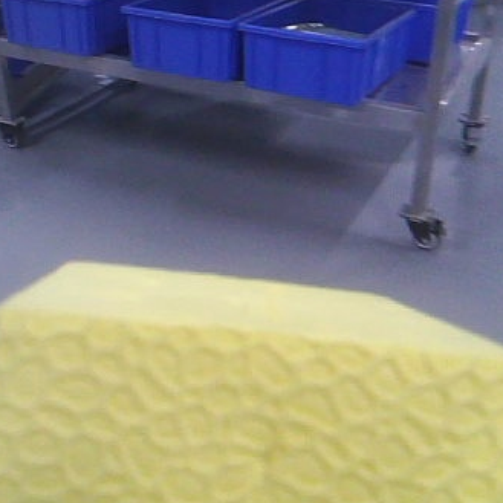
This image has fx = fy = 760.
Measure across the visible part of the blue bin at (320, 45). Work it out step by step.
Real span ≈ 44.4 cm
Endpoints: (244, 33), (403, 59)
Span in pixels = √((403 - 244)² + (59 - 33)²) = 161 px
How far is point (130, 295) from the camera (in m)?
0.09
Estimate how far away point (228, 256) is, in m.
1.99
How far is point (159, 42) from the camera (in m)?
2.08
